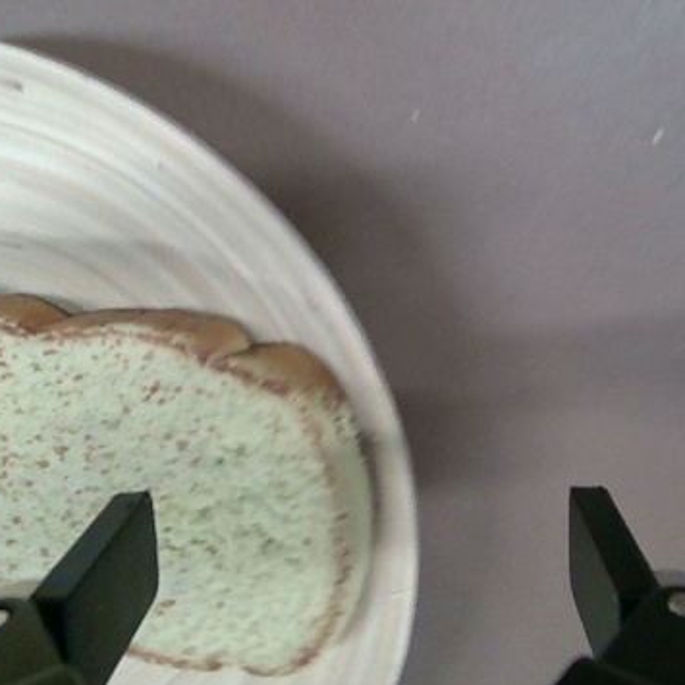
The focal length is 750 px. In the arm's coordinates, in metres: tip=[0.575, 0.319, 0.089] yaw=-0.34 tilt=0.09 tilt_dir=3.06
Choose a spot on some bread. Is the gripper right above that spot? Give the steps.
Bread: pixel (56, 410)
Going straight down, the gripper lands at: (394, 399)
Offset right in the image: about -0.102 m
Offset up in the image: about -0.001 m
Image right, in the arm's axes = (cos(yaw), sin(yaw)) = (cos(-0.34), sin(-0.34)) = (0.943, -0.333)
Image up, in the arm's axes = (-sin(yaw), cos(yaw)) = (0.333, 0.943)
Move = offset right * image right + offset up * image up = -0.102 * (0.943, -0.333) + (-0.001) * (0.333, 0.943) = (-0.097, 0.033) m
Target = tip + move = (0.575, 0.319) + (-0.097, 0.033) = (0.478, 0.352) m
Distance to move = sqrt((-0.097)^2 + 0.033^2) = 0.102 m
Lined up (within 0.02 m)? 0.102 >= 0.02, so no
